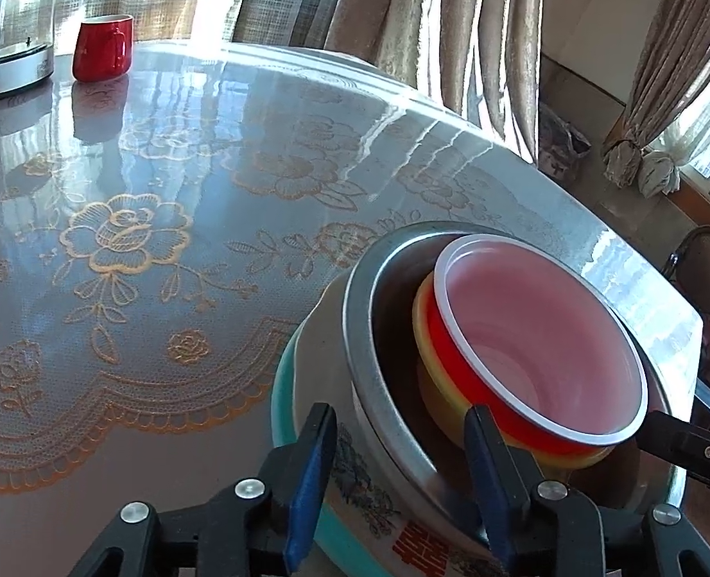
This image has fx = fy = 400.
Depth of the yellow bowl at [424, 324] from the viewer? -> 14.5 cm
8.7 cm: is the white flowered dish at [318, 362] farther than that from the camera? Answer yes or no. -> yes
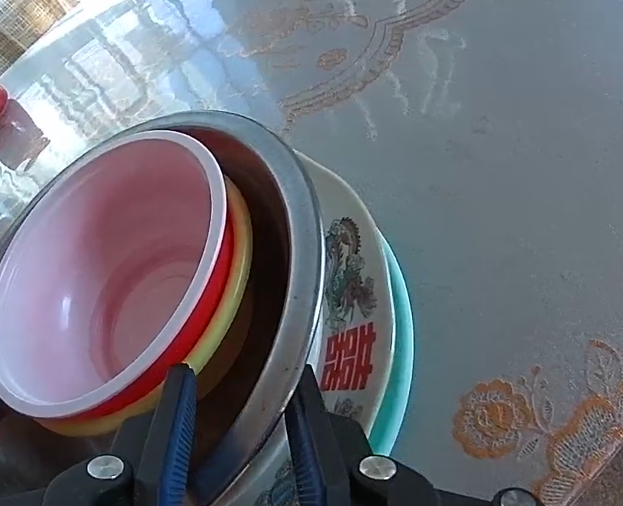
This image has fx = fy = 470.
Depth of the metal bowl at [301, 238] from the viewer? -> 12.5 cm
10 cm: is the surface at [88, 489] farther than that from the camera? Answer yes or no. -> no
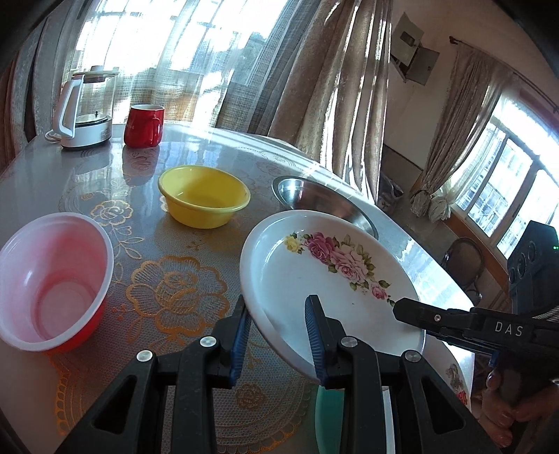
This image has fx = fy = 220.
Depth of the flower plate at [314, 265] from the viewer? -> 17.1 cm
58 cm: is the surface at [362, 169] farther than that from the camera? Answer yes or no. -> yes
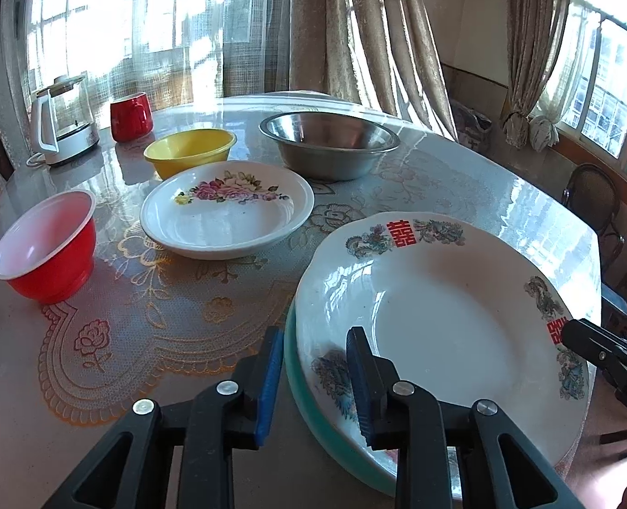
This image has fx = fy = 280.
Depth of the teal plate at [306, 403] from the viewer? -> 10.3 cm
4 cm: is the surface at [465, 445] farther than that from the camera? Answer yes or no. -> yes
